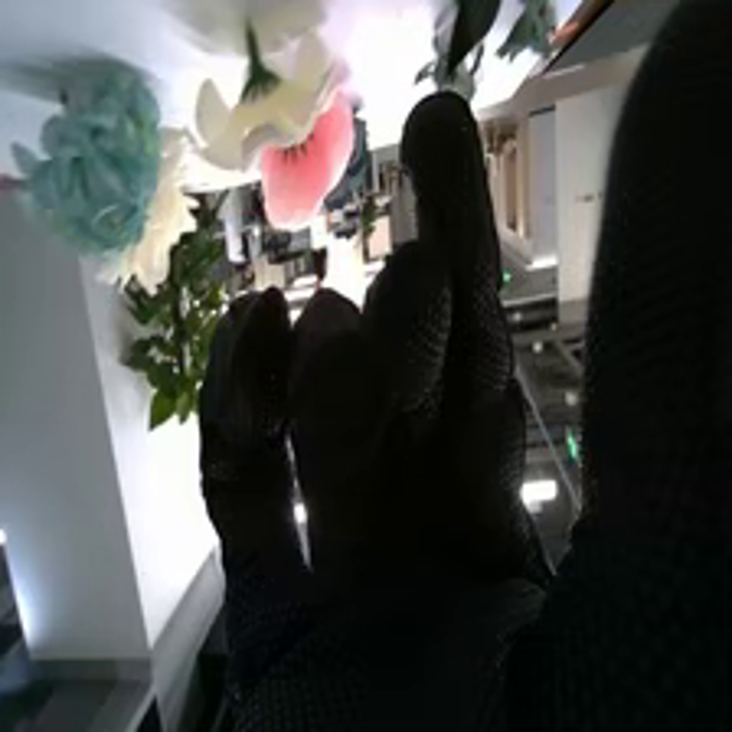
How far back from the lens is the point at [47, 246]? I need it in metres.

2.62 metres

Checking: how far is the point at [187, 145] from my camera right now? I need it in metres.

0.20 metres

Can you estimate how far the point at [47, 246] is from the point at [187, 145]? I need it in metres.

3.29 metres

